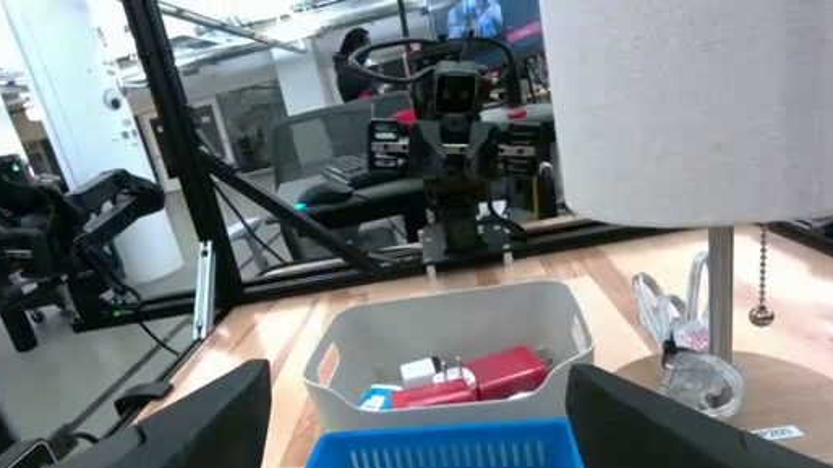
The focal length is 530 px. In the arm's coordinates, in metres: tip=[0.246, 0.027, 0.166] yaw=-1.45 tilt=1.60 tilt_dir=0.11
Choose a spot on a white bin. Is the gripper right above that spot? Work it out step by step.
White bin: at (465, 324)
Spot straight below the gripper: below the image
Error right in the image ≈ 0.045 m
Error up in the image ≈ 0.324 m
Image right, in the arm's axes = (cos(yaw), sin(yaw)) = (cos(-1.45), sin(-1.45)) = (0.121, -0.993)
Image up, in the arm's axes = (-sin(yaw), cos(yaw)) = (0.993, 0.121)
Move = error right × image right + error up × image up = 0.045 × (0.121, -0.993) + 0.324 × (0.993, 0.121) = (0.327, -0.005) m
Goal = tip + move = (0.246, 0.027) + (0.327, -0.005) = (0.573, 0.022) m
Distance to move = √(0.327² + (-0.005)²) = 0.327 m
Lined up (within 0.02 m)? 0.327 ≥ 0.02, so no
